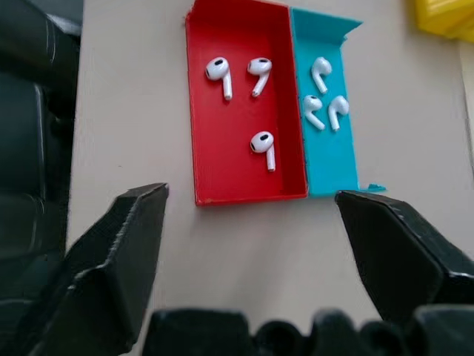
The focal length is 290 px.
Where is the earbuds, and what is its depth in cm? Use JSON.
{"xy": [259, 73], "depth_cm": 23.2}
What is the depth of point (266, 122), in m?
0.23
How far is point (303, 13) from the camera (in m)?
0.23
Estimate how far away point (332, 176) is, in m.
0.25
